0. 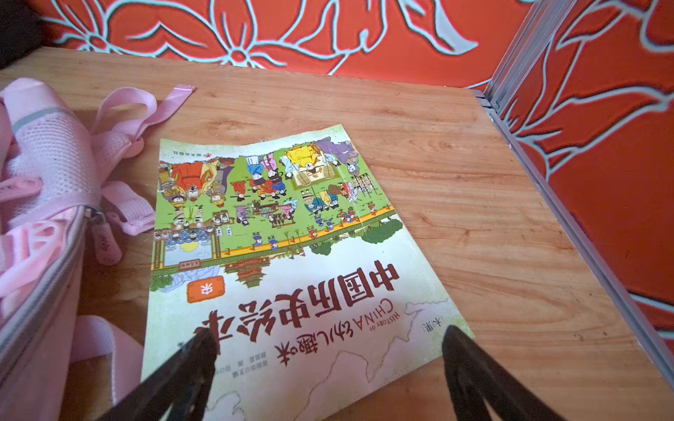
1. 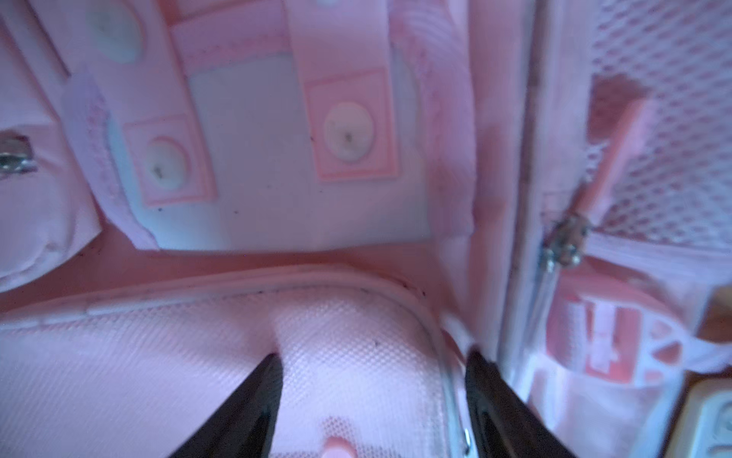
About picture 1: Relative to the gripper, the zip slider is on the right.
